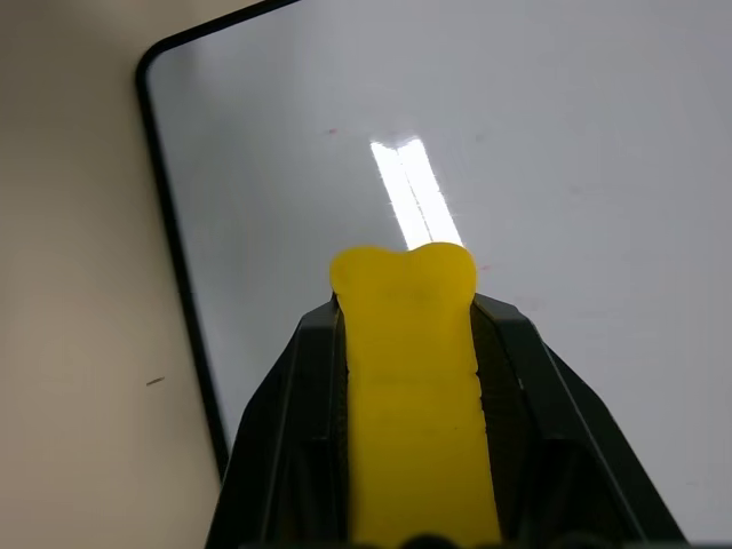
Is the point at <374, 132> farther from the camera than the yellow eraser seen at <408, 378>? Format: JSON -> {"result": true}
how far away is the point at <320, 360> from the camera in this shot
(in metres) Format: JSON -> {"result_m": 0.072}
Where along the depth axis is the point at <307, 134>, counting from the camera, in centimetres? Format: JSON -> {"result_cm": 17.7}
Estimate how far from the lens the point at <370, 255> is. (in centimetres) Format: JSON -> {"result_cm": 9.5}
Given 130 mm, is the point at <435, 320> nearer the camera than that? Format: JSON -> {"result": true}
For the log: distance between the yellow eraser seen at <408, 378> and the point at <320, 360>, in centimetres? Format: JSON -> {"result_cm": 1.8}
